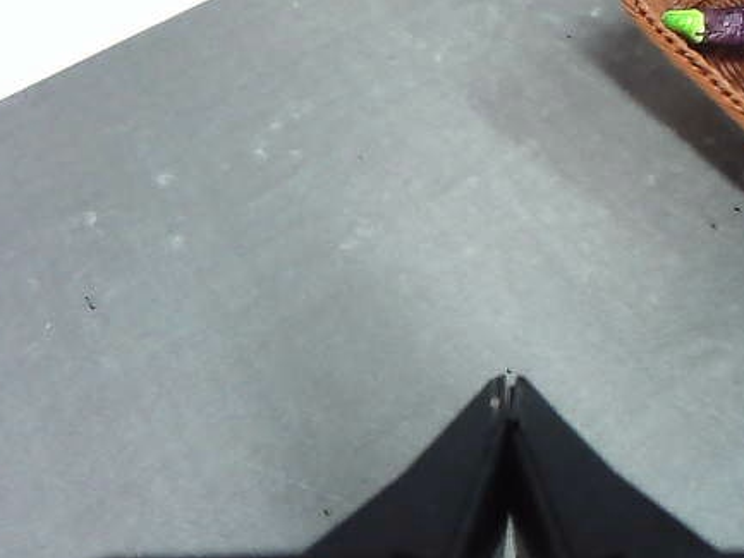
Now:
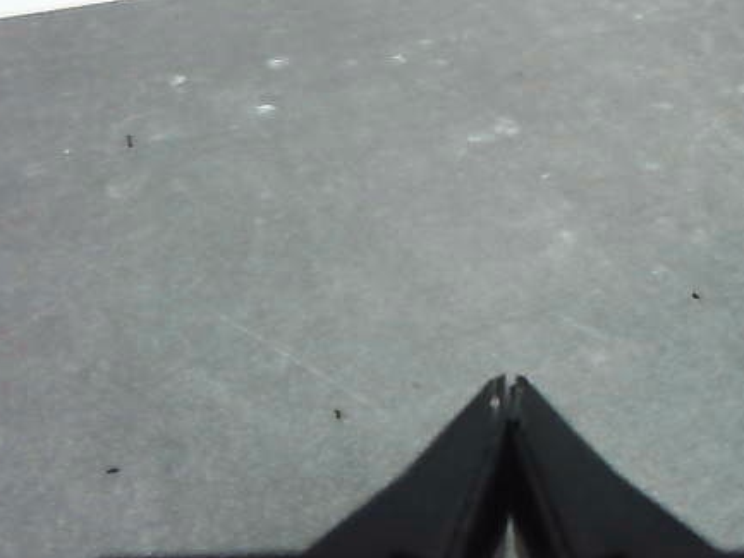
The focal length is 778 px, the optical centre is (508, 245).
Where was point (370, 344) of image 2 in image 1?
[330, 457]
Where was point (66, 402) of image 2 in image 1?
[169, 546]
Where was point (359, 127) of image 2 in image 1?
[258, 251]
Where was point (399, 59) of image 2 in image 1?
[261, 154]
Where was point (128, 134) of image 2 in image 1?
[84, 296]
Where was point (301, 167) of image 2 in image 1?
[231, 306]
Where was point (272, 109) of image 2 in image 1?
[183, 241]
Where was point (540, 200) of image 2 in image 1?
[403, 303]
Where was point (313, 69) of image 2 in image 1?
[196, 183]
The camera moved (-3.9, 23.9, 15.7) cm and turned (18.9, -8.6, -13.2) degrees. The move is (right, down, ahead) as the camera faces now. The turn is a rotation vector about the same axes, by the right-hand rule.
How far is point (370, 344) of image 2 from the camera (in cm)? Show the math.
In image 1: (330, 457)
Lens distortion: small
Corrected for the turn = (330, 457) rotated by (-18.9, 8.6, 13.2) degrees = (352, 716)
Shift in y = 716 - 344 = 372 px
Pixels from centre = 716 - 245 = 471 px
Depth = (focal length * move down - pixels from centre * move ahead) / shift = (778 * 23.9 - 471 * 15.7) / 372 = (18594.2 - 7394.7) / 372 = 11199.5 / 372 = 30.1 cm
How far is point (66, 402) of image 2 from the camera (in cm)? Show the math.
In image 1: (169, 546)
Lens distortion: small
Corrected for the turn = (169, 546) rotated by (-18.9, 8.6, 13.2) degrees = (155, 770)
Shift in y = 770 - 402 = 368 px
Pixels from centre = 770 - 245 = 525 px
Depth = (focal length * move down - pixels from centre * move ahead) / shift = (778 * 23.9 - 525 * 15.7) / 368 = (18594.2 - 8242.5) / 368 = 10351.7 / 368 = 28.1 cm
